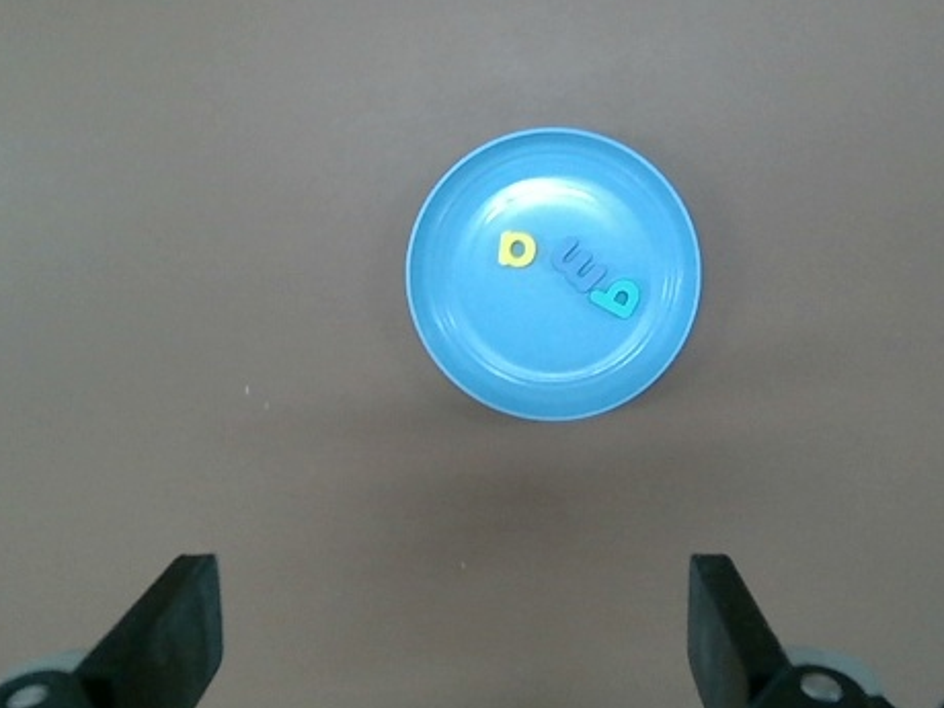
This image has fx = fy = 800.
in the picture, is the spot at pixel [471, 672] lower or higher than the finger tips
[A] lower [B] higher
A
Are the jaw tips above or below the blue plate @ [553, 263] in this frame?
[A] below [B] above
A
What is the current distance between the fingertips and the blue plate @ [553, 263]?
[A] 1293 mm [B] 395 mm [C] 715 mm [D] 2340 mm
B
